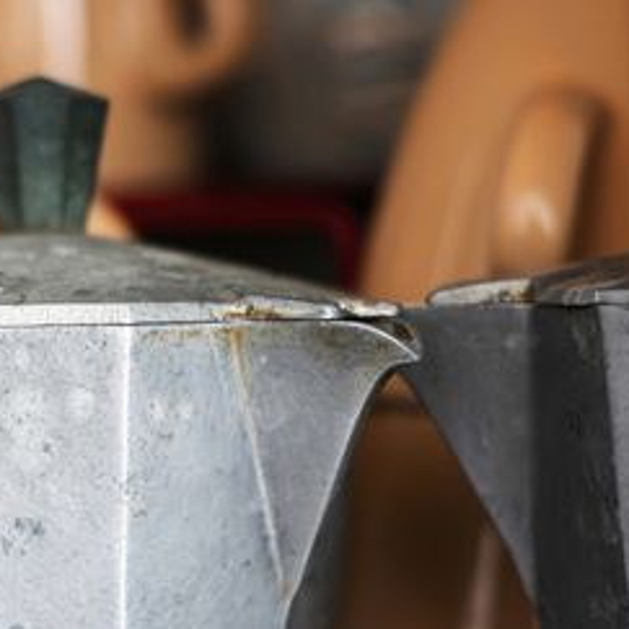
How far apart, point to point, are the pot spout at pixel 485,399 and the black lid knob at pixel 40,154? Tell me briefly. My estimate is 0.081 m.
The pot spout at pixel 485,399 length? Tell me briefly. Around 0.044 m, longest side.
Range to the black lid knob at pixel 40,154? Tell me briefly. I'd say 0.614 m.
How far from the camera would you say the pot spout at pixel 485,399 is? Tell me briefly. 0.579 m from the camera.
